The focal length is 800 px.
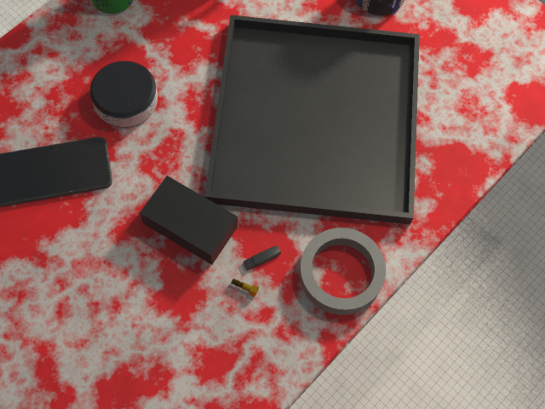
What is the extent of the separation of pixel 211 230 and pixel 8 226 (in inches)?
10.14

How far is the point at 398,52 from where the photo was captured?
3.655 feet

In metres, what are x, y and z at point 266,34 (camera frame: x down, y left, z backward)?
(-0.236, 0.008, -1.118)

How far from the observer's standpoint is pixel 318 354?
37.46 inches

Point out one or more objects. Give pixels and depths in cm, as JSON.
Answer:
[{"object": "can", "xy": [123, 94], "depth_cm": 103.8}, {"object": "USB stick", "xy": [261, 257], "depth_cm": 98.8}, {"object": "tray", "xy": [316, 120], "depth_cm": 106.9}, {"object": "bolt", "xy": [246, 287], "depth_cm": 97.0}]

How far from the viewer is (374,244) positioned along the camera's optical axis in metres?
0.981

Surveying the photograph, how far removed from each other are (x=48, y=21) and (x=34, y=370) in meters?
0.484

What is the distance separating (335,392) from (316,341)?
0.742 meters

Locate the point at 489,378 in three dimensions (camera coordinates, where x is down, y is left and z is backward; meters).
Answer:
(0.364, -0.453, -1.682)

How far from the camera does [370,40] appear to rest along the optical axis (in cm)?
111.8

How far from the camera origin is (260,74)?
109.3 cm

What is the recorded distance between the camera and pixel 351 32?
1.106 meters

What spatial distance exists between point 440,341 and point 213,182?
34.13 inches

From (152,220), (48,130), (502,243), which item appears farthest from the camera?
(502,243)

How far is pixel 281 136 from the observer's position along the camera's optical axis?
3.470ft

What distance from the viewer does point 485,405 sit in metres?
1.660

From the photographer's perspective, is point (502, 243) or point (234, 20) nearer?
point (234, 20)

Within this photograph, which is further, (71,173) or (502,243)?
(502,243)
